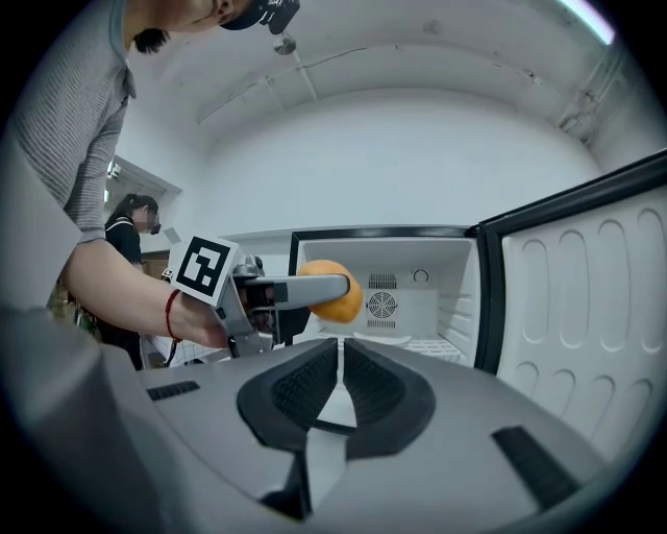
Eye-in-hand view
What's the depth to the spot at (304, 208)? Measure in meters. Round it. I'd say 1.13 meters.
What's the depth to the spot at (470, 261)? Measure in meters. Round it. I'd say 0.26 meters.
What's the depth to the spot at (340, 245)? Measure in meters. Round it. I'd say 0.35 meters.
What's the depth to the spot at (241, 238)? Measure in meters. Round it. I'd say 1.35 meters.
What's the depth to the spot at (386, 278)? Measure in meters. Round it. I'd say 0.49 meters.
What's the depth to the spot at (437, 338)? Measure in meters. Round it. I'd say 0.37 meters.
